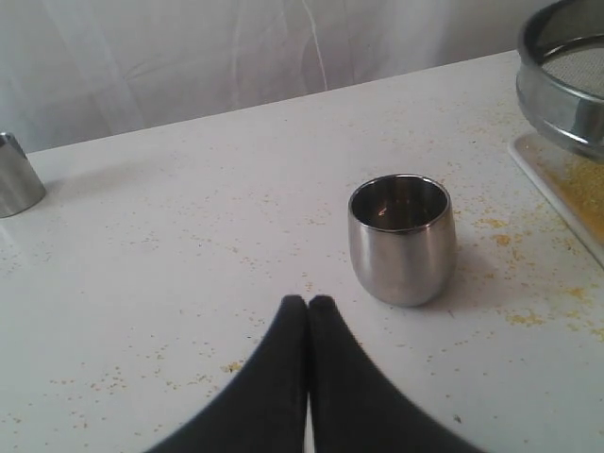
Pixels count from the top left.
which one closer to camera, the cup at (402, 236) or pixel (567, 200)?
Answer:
cup at (402, 236)
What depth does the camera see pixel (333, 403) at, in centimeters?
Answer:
7.2
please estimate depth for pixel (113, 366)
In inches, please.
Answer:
12.8
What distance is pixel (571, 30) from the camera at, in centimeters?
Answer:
36.4
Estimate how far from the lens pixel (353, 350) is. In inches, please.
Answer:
3.5
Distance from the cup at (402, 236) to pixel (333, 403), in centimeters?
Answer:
21.7
